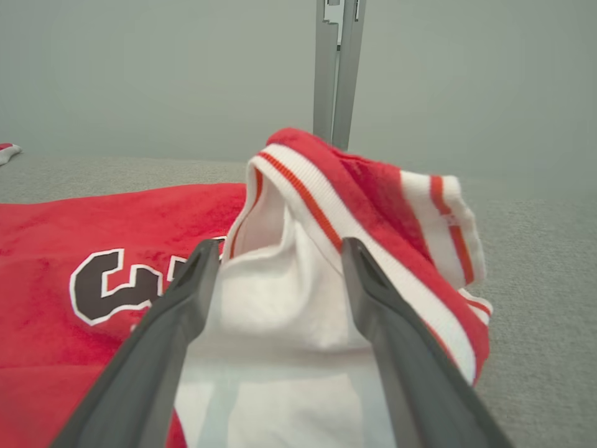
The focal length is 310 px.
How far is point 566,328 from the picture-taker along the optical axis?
0.618ft

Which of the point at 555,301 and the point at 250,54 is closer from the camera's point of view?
the point at 555,301

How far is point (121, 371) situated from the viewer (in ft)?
0.195

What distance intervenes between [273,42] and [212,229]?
1.275ft

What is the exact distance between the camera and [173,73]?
52.7 centimetres

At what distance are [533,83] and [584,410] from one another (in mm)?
477

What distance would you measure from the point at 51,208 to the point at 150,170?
4.09 inches

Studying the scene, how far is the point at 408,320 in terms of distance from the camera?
0.078 m

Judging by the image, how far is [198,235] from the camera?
223 mm

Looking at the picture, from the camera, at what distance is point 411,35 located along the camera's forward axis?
0.454 meters

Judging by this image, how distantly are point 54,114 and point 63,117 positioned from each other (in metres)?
0.020

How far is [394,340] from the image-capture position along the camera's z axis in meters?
0.074

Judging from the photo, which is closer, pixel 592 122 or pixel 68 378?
pixel 68 378

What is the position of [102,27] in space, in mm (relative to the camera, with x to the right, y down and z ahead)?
(-337, -341, 485)

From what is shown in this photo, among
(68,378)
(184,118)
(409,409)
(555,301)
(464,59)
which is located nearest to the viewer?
(409,409)

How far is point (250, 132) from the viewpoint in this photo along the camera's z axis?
1.922 ft

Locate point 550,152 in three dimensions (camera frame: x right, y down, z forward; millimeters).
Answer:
(415, -118, 535)

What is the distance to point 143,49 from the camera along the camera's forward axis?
503mm

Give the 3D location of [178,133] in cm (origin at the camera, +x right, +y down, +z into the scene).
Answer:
(-24.6, -18.6, 60.4)

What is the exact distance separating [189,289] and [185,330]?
0.011 meters

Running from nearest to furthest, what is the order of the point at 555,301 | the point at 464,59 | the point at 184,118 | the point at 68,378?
the point at 68,378, the point at 555,301, the point at 464,59, the point at 184,118

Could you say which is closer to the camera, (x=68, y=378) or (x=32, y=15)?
(x=68, y=378)

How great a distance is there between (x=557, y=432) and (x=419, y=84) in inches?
18.75
